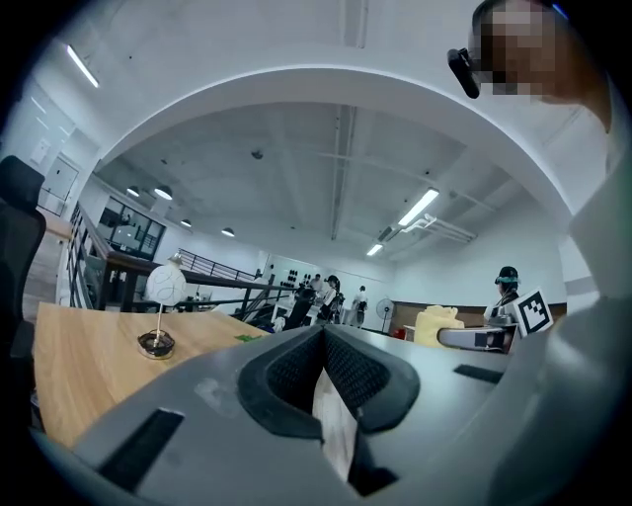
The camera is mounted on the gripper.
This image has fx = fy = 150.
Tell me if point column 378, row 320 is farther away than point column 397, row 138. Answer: Yes
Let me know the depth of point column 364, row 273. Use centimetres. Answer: Approx. 569 centimetres
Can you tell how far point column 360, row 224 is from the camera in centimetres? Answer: Approx. 441 centimetres
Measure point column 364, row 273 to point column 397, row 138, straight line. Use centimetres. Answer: Approx. 473 centimetres
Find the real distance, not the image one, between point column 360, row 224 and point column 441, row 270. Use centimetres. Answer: Approx. 259 centimetres
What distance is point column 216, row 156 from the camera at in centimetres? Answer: Approx. 292 centimetres
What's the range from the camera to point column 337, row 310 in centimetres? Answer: Approx. 270 centimetres
